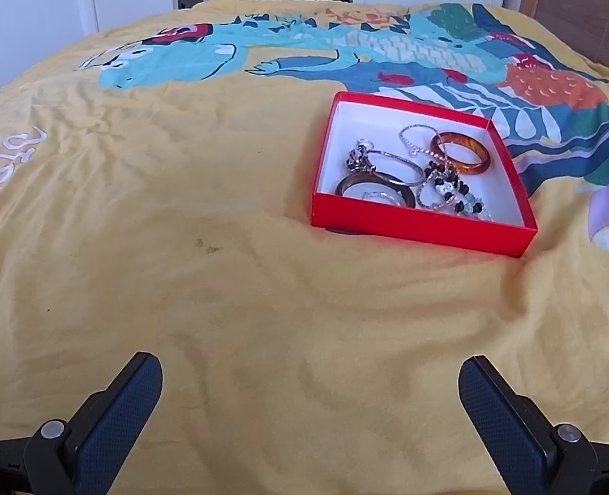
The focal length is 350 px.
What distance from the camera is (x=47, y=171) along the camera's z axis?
350 mm

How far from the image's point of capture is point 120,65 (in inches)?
23.82

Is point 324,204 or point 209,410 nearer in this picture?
point 209,410

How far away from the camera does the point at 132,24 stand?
0.975m

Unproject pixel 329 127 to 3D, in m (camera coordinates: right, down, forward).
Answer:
(0.025, -0.124, 0.345)

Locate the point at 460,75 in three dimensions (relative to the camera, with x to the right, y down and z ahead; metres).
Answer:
(0.303, -0.338, 0.573)

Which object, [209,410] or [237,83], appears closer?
[209,410]

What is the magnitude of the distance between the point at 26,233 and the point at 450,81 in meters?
0.676

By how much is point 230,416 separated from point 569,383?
246 millimetres

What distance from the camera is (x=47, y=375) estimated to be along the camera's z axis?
7.31 inches

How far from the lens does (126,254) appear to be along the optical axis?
10.50 inches

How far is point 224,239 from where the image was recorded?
28.3 cm

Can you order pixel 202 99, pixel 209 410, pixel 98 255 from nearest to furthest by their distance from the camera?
pixel 209 410 < pixel 98 255 < pixel 202 99

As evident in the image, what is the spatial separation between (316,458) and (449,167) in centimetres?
31.3

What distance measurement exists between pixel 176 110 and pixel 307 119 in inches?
7.44

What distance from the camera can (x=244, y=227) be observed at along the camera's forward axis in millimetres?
292

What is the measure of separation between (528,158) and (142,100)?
1.832ft

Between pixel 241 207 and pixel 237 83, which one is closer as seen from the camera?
pixel 241 207

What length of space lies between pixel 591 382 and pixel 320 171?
0.295 meters

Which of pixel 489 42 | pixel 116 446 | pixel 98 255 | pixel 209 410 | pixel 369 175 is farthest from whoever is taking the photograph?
pixel 489 42

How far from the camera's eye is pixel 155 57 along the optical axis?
0.623 meters

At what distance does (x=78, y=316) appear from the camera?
0.222 metres

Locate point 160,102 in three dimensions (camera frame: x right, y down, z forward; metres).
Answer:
(-0.217, -0.218, 0.462)
